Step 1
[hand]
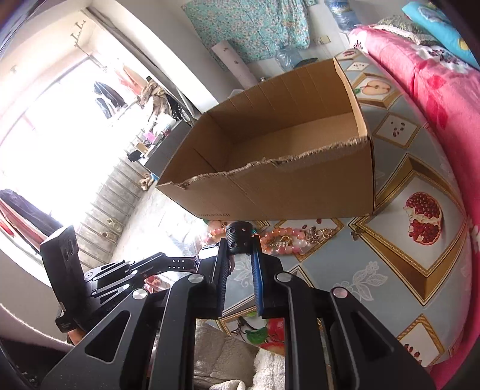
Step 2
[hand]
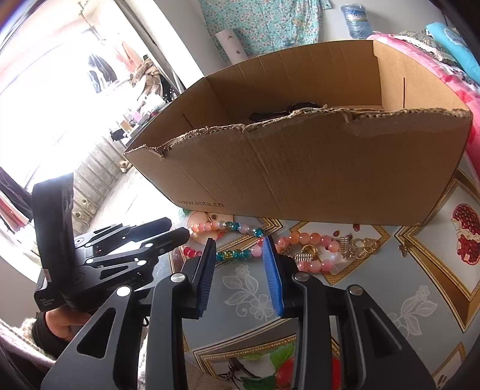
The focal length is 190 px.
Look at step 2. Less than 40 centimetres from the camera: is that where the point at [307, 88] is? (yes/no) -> Yes.
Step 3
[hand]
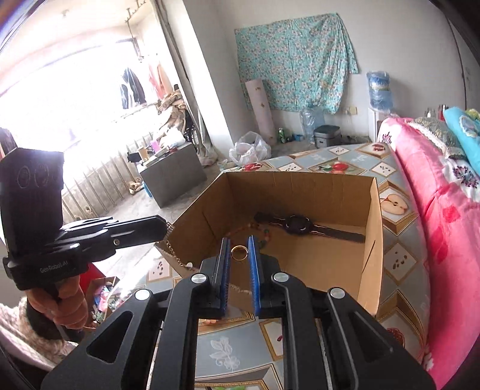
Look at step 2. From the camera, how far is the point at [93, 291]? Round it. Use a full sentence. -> Seen from the camera, the point at [93, 291] lies at a depth of 9 centimetres.
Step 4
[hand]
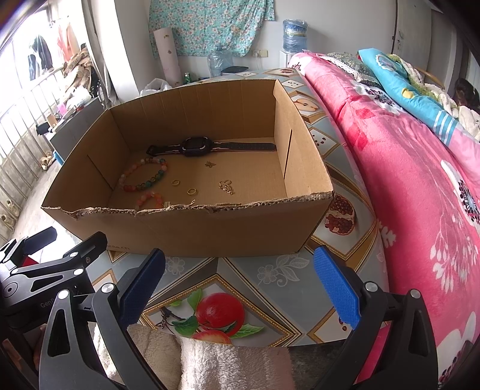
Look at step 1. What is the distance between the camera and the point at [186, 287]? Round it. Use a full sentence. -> The range from the camera to the point at [186, 287] is 7 centimetres.
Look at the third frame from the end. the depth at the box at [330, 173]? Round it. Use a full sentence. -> Relative to the camera, the box at [330, 173] sits at a depth of 10 centimetres.
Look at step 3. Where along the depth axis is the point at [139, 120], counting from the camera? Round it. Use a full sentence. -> The point at [139, 120] lies at roughly 226 centimetres from the camera.
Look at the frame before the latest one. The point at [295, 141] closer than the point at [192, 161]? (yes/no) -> No.
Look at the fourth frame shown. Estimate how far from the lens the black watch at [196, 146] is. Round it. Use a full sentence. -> From where the picture was taken, the black watch at [196, 146] is about 30 centimetres away.
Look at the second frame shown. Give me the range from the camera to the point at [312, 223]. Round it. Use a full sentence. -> By my estimate, the point at [312, 223] is 16 centimetres from the camera.
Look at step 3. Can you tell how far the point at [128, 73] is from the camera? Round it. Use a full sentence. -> By my estimate, the point at [128, 73] is 155 centimetres from the camera.
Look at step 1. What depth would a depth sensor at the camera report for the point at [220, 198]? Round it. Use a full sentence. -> The z-distance from the camera to the point at [220, 198] is 24 centimetres.
